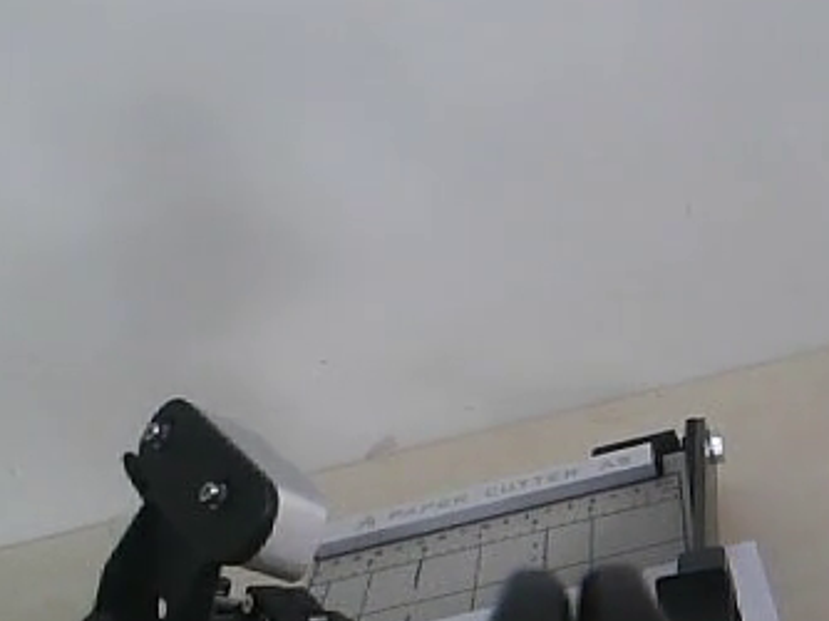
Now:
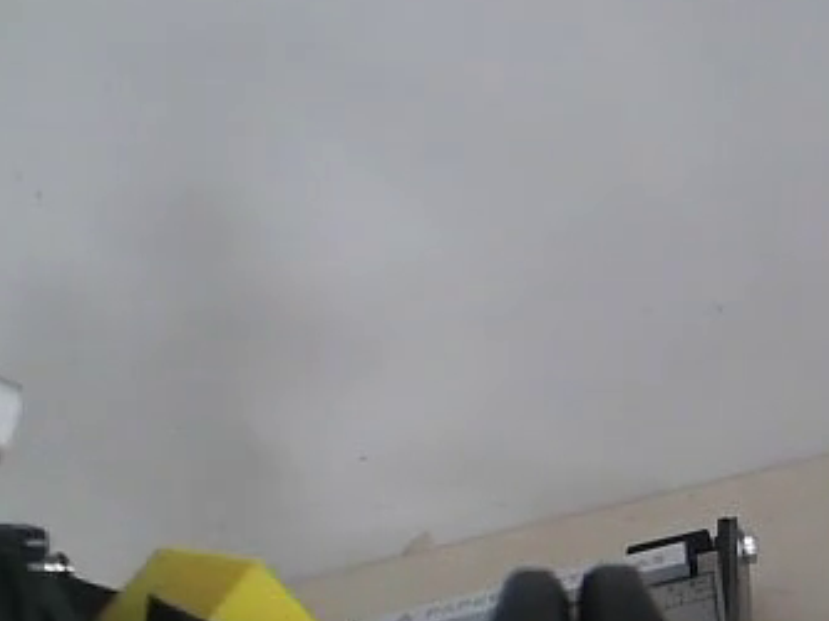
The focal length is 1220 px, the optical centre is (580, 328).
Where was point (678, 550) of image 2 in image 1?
[645, 451]
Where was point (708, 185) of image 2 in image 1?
[676, 76]
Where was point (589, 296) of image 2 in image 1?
[554, 194]
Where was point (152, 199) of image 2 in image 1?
[95, 92]
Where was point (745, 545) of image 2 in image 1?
[713, 445]
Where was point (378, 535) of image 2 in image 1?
[341, 439]
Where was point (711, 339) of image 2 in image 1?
[678, 237]
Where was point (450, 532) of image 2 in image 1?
[414, 436]
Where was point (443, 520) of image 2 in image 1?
[407, 423]
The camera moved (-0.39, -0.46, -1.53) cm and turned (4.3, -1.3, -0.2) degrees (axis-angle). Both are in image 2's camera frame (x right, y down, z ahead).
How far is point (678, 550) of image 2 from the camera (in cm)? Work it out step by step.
Same point in image 1: (645, 451)
Lens distortion: small
Without the rotation = (645, 451) rotated by (-4.3, 1.3, 0.2) degrees = (673, 545)
Parallax in x = 673 - 678 = -5 px, too small to triangulate
Depth by eye ≈ 55.9 cm
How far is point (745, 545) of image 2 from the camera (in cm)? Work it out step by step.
Same point in image 1: (713, 445)
Lens distortion: small
Without the rotation = (713, 445) rotated by (-4.3, 1.3, 0.2) degrees = (742, 539)
Parallax in y = 539 - 545 = -6 px, too small to triangulate
Depth by eye ≈ 54.9 cm
